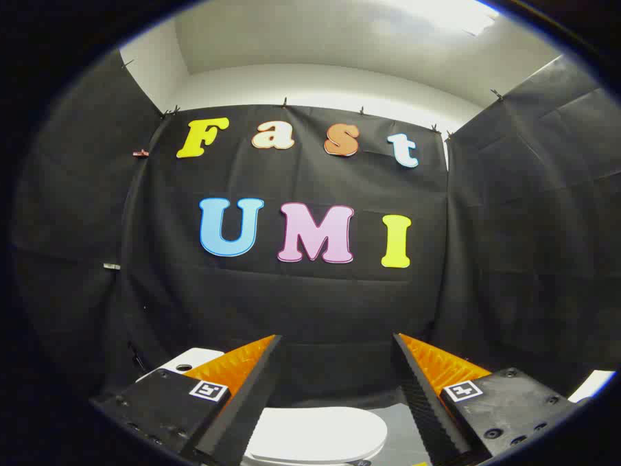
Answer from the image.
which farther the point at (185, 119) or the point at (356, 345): point at (185, 119)
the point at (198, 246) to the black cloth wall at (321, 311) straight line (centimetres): 66.6
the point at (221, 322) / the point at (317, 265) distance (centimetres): 54.6
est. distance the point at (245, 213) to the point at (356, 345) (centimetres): 88.6
